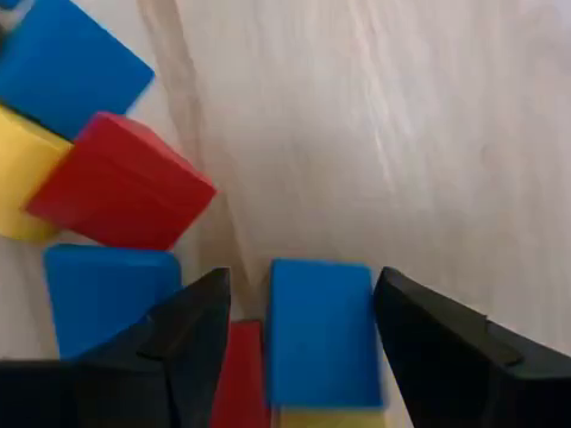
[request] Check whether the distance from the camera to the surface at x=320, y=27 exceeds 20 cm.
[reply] Nope.
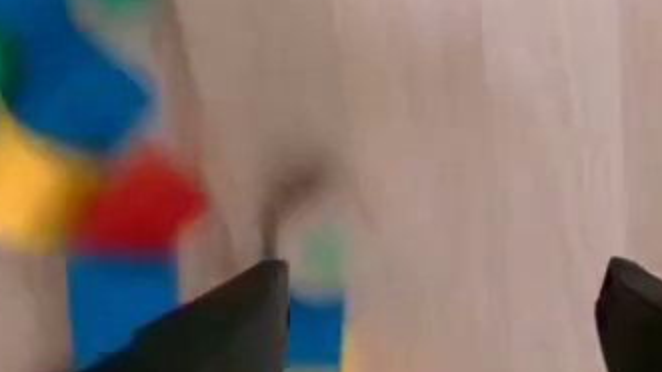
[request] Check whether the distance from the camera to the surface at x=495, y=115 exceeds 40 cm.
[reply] Nope.
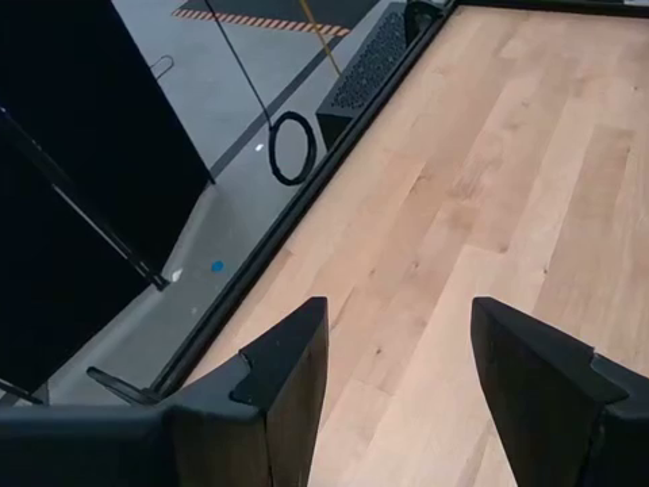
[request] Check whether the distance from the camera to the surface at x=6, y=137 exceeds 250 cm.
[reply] Nope.
